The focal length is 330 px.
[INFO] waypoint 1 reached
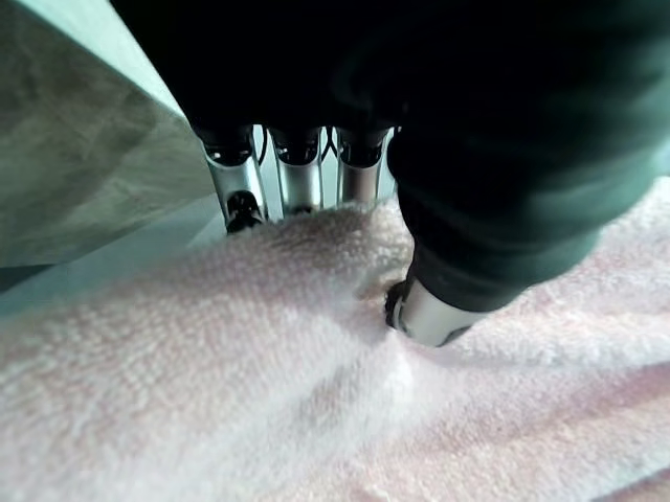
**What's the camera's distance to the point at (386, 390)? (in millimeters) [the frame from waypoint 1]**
132mm

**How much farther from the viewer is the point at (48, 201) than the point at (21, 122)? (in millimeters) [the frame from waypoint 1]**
37mm

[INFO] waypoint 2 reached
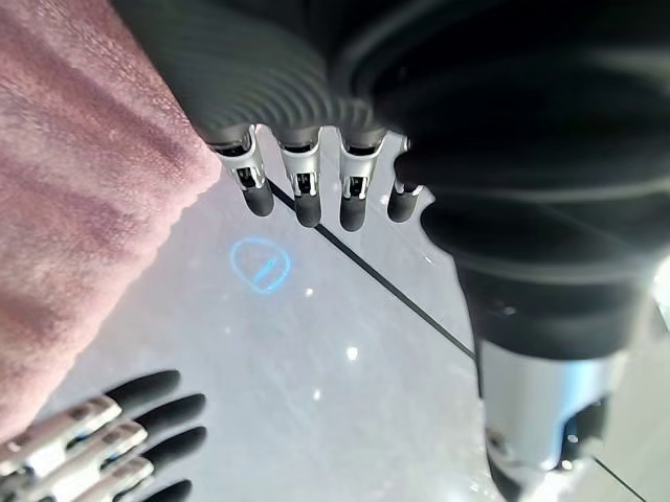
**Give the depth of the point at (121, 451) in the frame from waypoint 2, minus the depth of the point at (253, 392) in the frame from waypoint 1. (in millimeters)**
65mm

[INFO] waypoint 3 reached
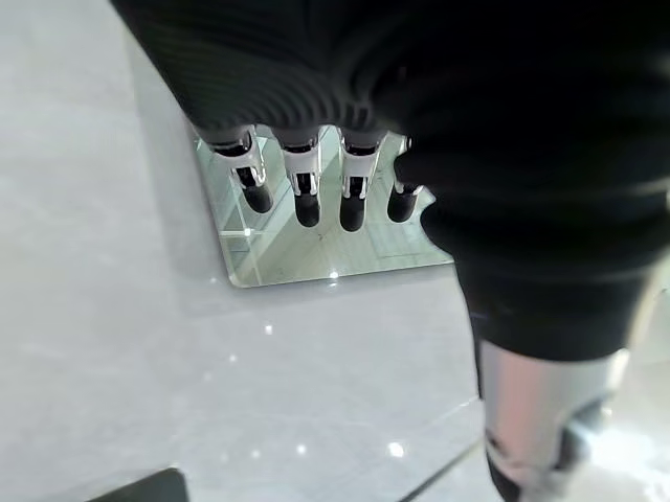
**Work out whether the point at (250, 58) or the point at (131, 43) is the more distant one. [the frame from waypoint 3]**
the point at (131, 43)

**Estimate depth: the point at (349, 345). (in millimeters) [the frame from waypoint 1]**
129mm

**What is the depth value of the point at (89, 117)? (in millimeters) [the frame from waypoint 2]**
134mm

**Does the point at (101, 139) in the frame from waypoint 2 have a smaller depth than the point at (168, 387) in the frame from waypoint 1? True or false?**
false

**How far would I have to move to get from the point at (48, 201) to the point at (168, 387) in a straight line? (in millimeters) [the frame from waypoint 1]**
153mm

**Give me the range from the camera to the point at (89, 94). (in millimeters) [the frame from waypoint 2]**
130mm

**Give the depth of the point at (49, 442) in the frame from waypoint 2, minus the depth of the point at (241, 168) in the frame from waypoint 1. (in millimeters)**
28mm

